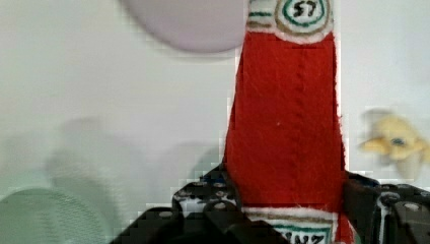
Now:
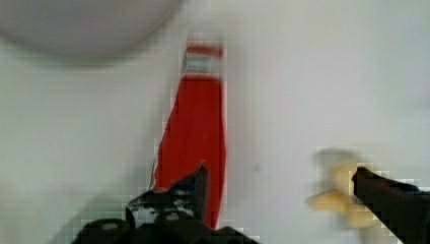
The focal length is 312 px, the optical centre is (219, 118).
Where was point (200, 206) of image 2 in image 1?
on the gripper
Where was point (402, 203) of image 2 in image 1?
on the gripper
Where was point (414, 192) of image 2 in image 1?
on the gripper
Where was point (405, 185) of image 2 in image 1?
on the gripper
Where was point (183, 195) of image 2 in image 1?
on the gripper
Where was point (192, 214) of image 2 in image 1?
on the gripper
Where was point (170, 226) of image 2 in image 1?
on the gripper
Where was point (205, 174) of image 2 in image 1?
on the gripper
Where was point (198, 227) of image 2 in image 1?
on the gripper
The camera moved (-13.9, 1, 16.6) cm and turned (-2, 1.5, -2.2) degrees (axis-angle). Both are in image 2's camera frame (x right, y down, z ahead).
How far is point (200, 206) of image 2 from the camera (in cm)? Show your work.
Match in image 1: it moves with the camera, so can't triangulate
Estimated depth ≈ 11.5 cm
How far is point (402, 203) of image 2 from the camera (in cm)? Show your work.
Match in image 1: it moves with the camera, so can't triangulate
Estimated depth ≈ 12.9 cm
